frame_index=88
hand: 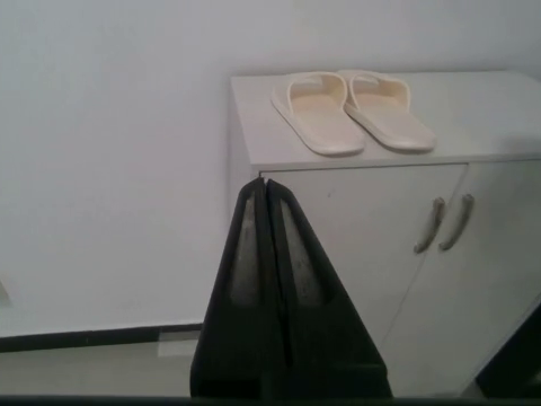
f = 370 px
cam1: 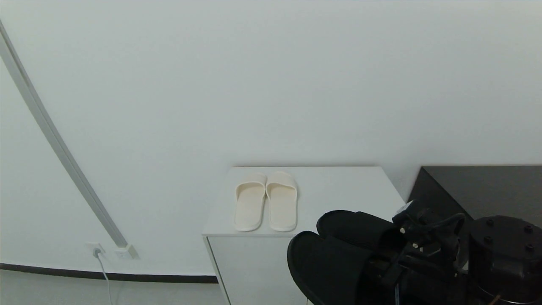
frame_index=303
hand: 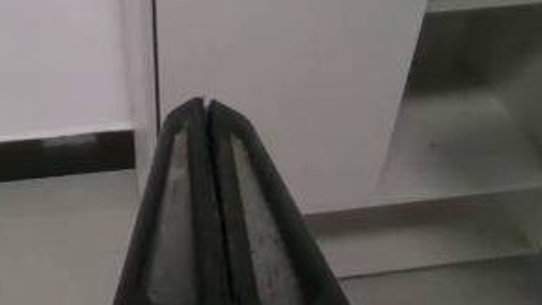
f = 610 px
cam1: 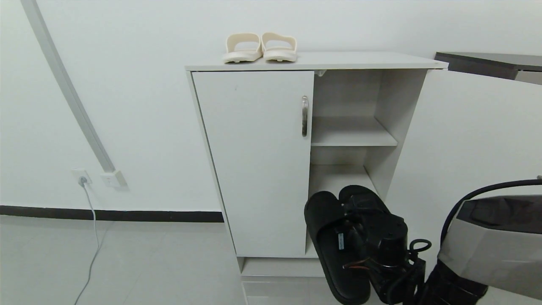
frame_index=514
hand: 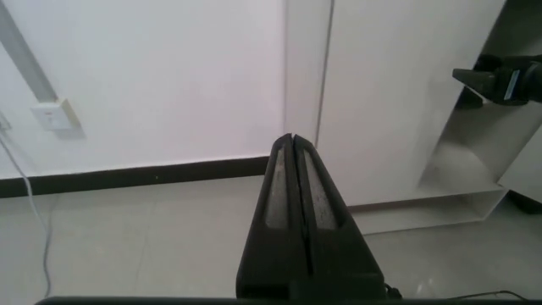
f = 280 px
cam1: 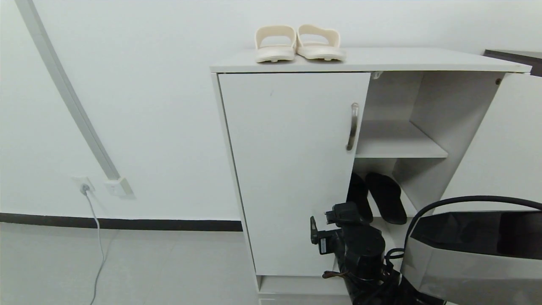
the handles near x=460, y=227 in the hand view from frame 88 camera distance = 17 inches
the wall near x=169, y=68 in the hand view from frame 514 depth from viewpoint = 21 inches
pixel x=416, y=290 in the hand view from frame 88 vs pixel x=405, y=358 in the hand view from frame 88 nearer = Pixel x=416, y=290 in the hand view from frame 88
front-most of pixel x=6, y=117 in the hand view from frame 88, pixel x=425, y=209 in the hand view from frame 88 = Pixel x=425, y=209 in the hand view from frame 88
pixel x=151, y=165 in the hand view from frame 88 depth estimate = 23 inches
